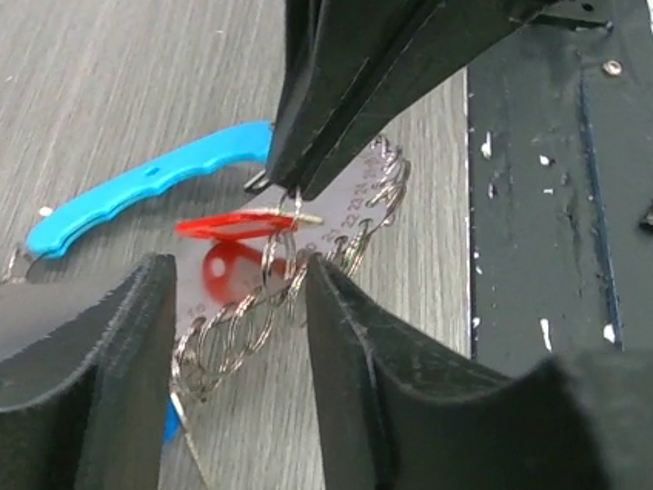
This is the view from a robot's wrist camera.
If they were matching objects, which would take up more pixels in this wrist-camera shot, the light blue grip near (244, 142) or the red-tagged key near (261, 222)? The red-tagged key
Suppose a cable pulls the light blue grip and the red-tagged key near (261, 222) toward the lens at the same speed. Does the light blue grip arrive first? No
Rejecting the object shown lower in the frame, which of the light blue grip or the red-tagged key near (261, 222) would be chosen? The light blue grip
